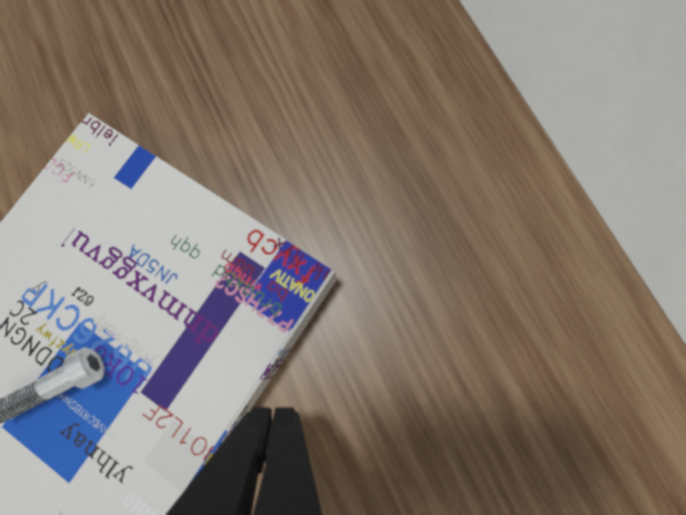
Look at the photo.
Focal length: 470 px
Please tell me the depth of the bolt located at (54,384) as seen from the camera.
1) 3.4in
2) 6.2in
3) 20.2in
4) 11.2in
2
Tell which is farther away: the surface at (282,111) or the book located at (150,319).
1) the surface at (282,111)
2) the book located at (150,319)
1
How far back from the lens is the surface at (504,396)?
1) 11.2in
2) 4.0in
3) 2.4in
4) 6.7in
4
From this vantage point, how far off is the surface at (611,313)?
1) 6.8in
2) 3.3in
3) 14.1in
1
